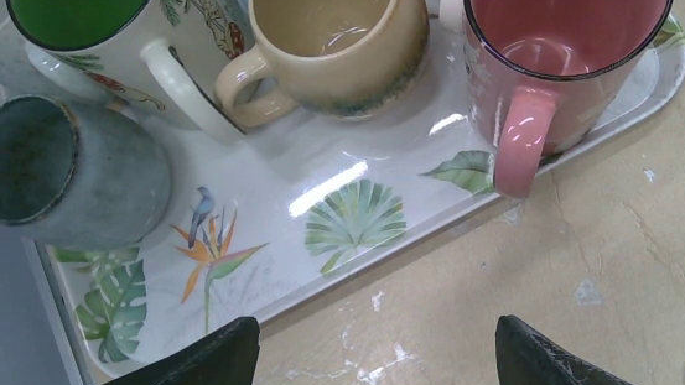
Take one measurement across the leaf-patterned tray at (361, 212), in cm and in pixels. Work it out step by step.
Physical size ≈ 31.9 cm
Edges: (55, 276), (467, 122)
Size in the image = sqrt((467 - 55)^2 + (276 - 122)^2) = 440 px
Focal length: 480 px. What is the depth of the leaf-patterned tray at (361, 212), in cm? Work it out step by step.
Depth = focal length * physical size / size in the image = 480 * 31.9 / 440 = 34.8 cm
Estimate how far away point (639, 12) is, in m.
0.218
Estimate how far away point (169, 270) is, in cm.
34.7
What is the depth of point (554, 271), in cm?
30.5
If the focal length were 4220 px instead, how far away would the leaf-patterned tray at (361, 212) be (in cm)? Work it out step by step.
Depth = focal length * physical size / size in the image = 4220 * 31.9 / 440 = 305.9 cm
